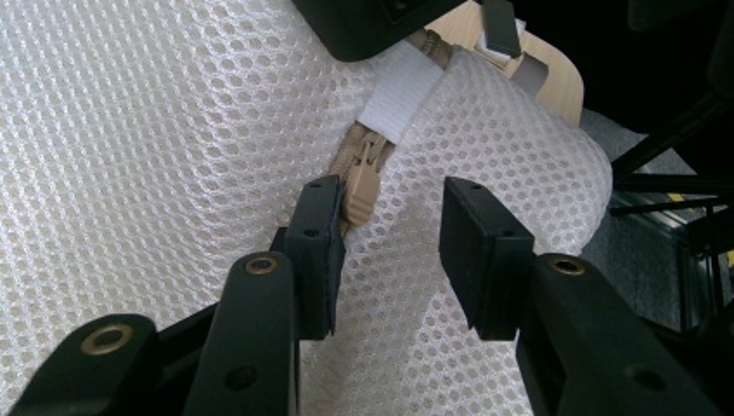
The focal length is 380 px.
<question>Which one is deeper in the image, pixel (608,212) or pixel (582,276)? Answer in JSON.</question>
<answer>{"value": "pixel (608,212)"}</answer>
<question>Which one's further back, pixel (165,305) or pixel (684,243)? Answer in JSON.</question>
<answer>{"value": "pixel (684,243)"}</answer>
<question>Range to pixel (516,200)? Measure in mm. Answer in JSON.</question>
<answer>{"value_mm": 127}</answer>
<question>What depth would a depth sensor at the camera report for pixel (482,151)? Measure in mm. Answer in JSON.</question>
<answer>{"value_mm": 126}</answer>
